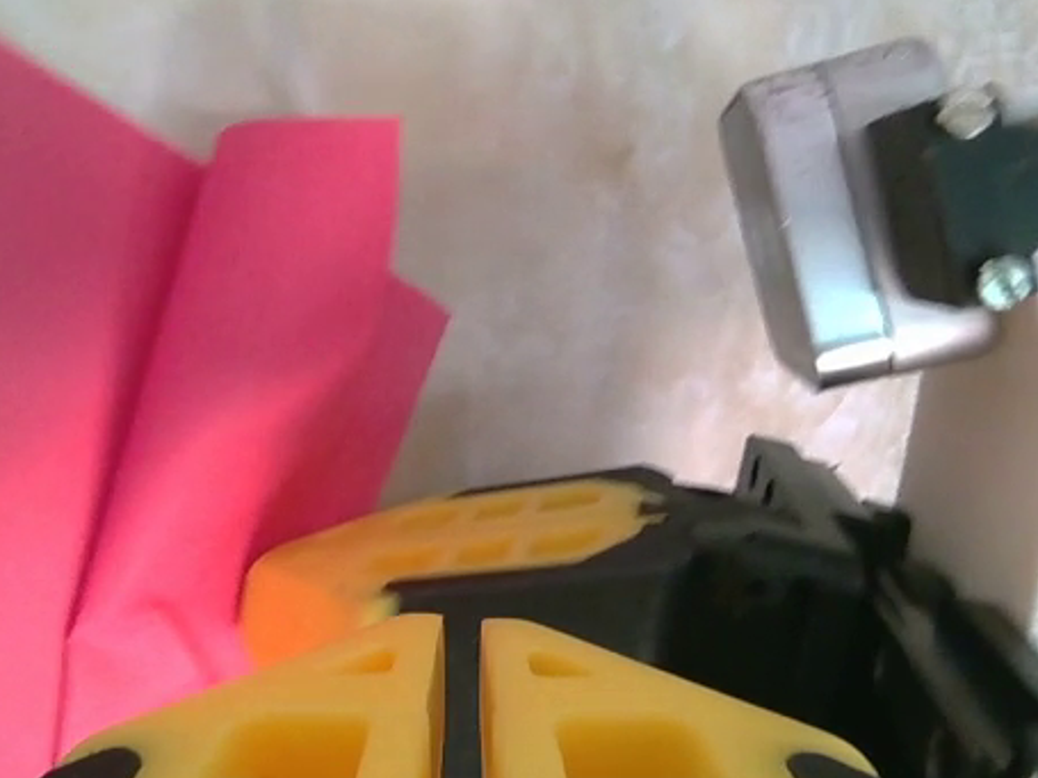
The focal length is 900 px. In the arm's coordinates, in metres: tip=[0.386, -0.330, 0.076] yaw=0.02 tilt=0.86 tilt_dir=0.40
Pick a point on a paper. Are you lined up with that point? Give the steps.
Paper: at (23, 322)
Where the gripper would land if lowered vertically: (173, 513)
Error right in the picture ≈ -0.019 m
Error up in the picture ≈ 0.031 m
Picture right, in the arm's axes = (cos(yaw), sin(yaw)) = (cos(0.02), sin(0.02)) = (1.000, 0.020)
Picture up, in the arm's axes = (-sin(yaw), cos(yaw)) = (-0.020, 1.000)
Move = error right × picture right + error up × picture up = -0.019 × (1.000, 0.020) + 0.031 × (-0.020, 1.000) = (-0.020, 0.031) m
New position = tip + move = (0.386, -0.330) + (-0.020, 0.031) = (0.366, -0.299) m
Length of the move = √((-0.020)² + 0.031²) = 0.037 m
Lined up (within 0.02 m)? 0.037 ≥ 0.02, so no
